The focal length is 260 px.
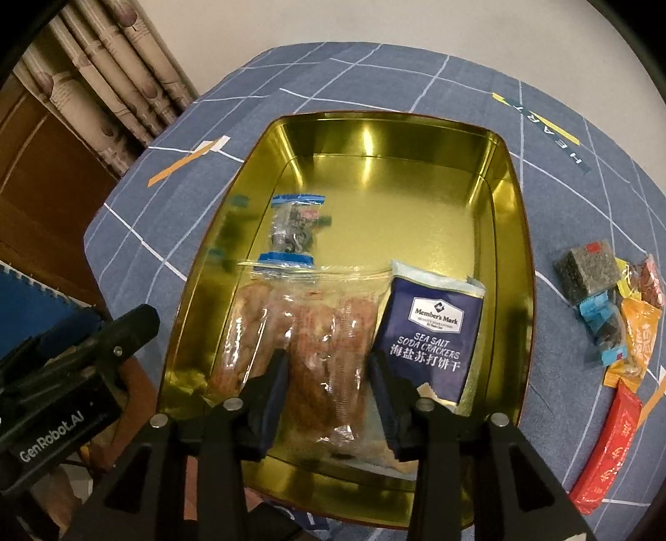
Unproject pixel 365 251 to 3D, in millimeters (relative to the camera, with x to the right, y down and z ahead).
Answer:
(24, -24, 167)

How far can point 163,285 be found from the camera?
0.188 meters

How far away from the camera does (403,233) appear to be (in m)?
0.166

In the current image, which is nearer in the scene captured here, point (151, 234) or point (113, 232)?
point (151, 234)

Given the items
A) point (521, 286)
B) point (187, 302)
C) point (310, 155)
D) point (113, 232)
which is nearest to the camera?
point (521, 286)

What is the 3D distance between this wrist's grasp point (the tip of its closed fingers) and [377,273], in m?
0.056

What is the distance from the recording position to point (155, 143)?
313 mm

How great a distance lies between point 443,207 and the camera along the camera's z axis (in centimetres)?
16.6

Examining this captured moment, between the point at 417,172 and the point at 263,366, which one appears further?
the point at 417,172

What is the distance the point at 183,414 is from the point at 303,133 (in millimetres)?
219

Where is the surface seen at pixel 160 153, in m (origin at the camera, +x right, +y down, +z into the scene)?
(-0.256, -0.206, 0.290)

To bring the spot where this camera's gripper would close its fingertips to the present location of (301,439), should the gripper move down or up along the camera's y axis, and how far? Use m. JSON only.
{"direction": "down", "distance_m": 0.040}

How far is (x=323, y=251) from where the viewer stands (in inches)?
6.81

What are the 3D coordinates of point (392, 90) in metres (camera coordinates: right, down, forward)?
(0.076, -0.235, 0.231)

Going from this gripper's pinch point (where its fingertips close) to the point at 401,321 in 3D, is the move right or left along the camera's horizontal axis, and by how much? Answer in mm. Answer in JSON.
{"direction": "right", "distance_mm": 37}

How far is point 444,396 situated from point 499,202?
129 millimetres

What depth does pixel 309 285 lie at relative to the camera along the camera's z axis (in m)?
0.145

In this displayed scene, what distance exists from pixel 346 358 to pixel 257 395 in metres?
0.040

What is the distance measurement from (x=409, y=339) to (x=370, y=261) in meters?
0.060

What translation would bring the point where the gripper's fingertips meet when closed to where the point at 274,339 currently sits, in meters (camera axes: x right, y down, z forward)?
(-0.029, -0.010, 0.000)

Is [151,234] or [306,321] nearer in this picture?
[306,321]

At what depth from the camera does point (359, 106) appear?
0.228 m

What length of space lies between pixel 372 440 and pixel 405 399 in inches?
1.79

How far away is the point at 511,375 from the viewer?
0.096 meters

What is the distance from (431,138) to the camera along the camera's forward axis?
153 millimetres

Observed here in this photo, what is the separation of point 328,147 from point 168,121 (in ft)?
2.958

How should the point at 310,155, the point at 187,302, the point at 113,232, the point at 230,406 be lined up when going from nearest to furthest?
1. the point at 230,406
2. the point at 187,302
3. the point at 310,155
4. the point at 113,232
